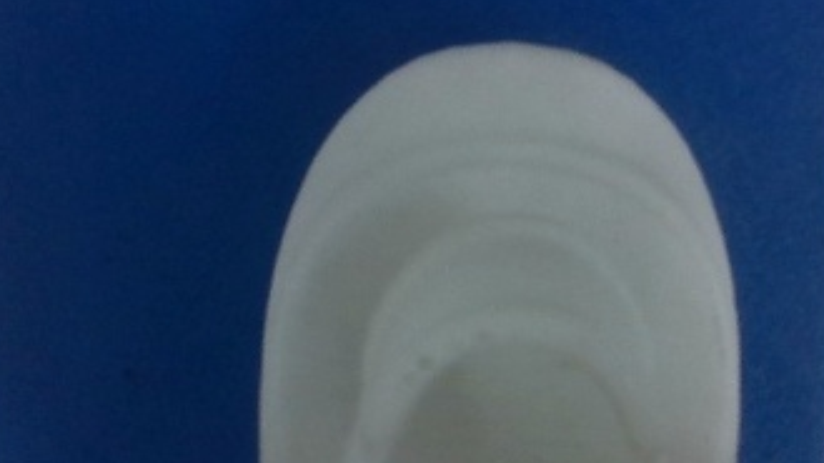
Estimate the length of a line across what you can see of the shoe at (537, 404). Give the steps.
Physical span ≈ 5.4 cm
Edge pixels: (261, 404), (737, 404)
Span in pixels = 737 - 261 = 476 px
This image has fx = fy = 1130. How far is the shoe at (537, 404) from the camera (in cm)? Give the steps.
Depth = focal length × physical span / span in pixels = 1130 × 5.4 / 476 = 12.8 cm
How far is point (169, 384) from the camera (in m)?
0.132
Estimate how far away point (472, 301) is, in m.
0.120
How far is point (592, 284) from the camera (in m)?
0.122
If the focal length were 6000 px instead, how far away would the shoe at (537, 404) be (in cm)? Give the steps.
Depth = focal length × physical span / span in pixels = 6000 × 5.4 / 476 = 68.1 cm
